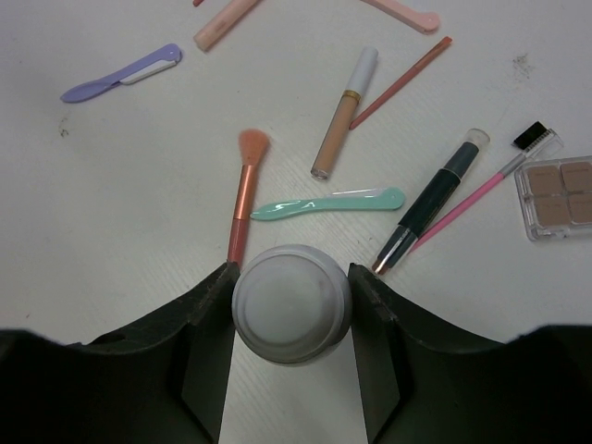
<question>Say which is nearer to the lens: the small white bottle @ (x=292, y=302) or the brown-pink palette @ (x=561, y=194).</question>
<answer>The small white bottle.</answer>
<question>Distance of point (x=141, y=303) from camera < 0.5 m? Reply YES or NO.</question>
<answer>YES.</answer>
<question>What's the depth of the orange brush @ (x=244, y=191) in this frame, in meters?</question>
<answer>Approx. 0.256 m.</answer>
<question>The brown-pink palette @ (x=561, y=194) is how far from point (x=471, y=382), in meters?</question>
<answer>Approx. 0.240 m.</answer>
<question>How far does the camera sit from the mint applicator @ (x=328, y=204), in meters?</question>
<answer>Approx. 0.253 m.</answer>
<question>For the dark mascara @ (x=435, y=199) and point (x=471, y=382), which is farther from the camera?</question>
<answer>The dark mascara @ (x=435, y=199).</answer>
<question>please estimate depth for point (x=156, y=203)
I need it in meters.</question>
<answer>Approx. 0.268 m.</answer>
